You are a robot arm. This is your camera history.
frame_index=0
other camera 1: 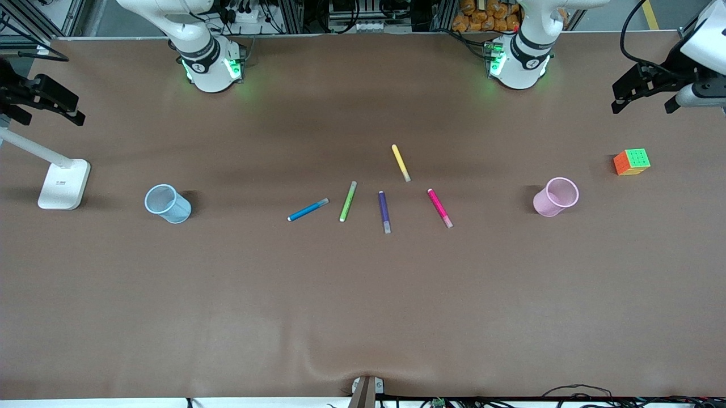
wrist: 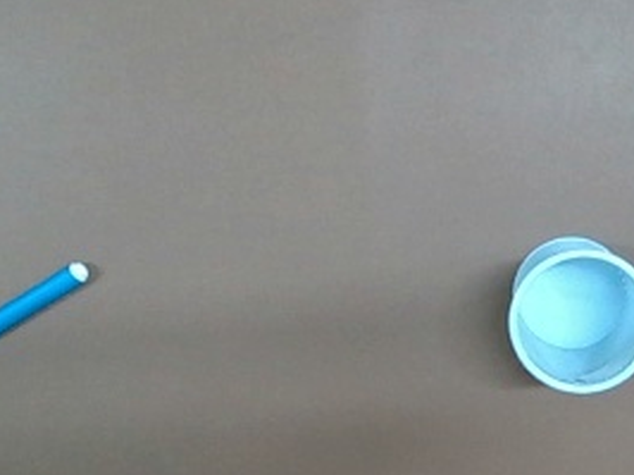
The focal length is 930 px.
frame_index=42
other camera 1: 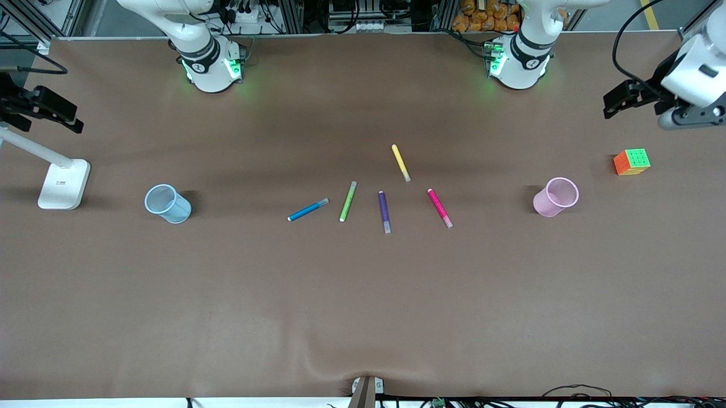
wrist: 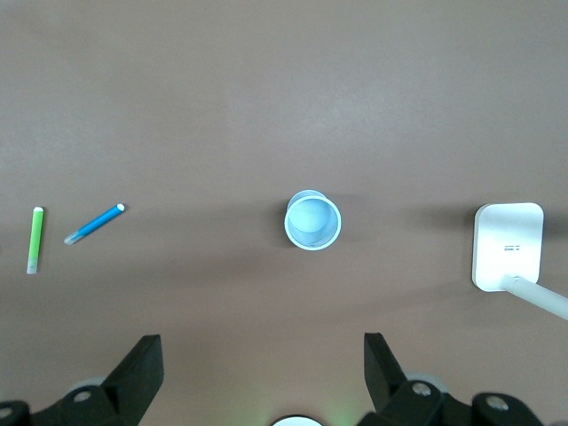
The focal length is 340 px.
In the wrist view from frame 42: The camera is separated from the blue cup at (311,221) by 63.6 cm.
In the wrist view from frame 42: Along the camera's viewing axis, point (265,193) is 63.7 cm out.
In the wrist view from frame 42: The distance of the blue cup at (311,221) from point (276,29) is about 34.1 cm.
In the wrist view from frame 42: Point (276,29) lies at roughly 58.9 cm from the camera.
